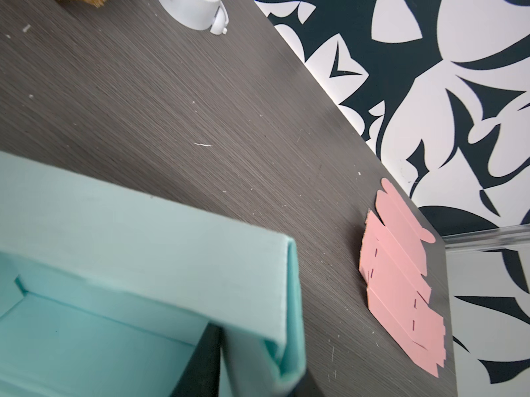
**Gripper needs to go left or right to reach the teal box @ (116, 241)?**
left

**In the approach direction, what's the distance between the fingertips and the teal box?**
~0.8cm

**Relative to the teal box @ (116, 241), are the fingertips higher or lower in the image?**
lower

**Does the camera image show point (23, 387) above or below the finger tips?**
below

